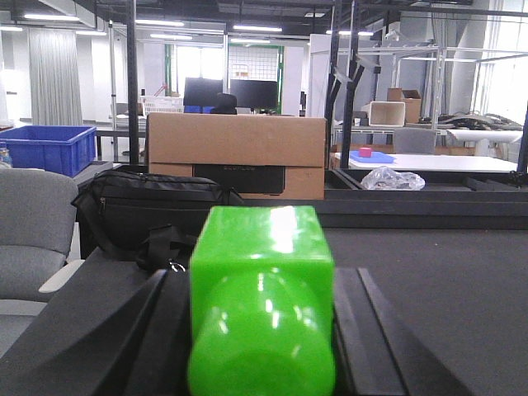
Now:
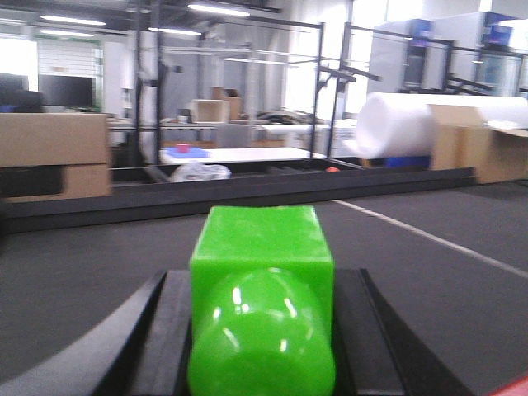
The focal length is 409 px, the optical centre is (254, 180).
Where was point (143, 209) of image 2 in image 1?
[354, 216]
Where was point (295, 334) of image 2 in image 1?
moved
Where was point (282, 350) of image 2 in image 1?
moved
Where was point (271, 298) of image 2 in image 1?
moved
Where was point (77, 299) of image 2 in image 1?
hidden
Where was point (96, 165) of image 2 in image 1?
[314, 168]
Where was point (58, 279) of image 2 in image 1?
hidden
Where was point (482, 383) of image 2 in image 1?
out of view
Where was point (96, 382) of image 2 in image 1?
on the gripper
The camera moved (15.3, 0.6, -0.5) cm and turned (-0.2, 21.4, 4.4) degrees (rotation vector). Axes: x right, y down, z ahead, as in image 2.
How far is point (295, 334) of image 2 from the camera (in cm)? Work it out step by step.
Same point in image 1: it moved, so can't triangulate
Estimated depth ≈ 8.6 cm
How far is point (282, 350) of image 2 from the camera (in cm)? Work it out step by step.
Same point in image 1: it moved, so can't triangulate
Estimated depth ≈ 8.3 cm
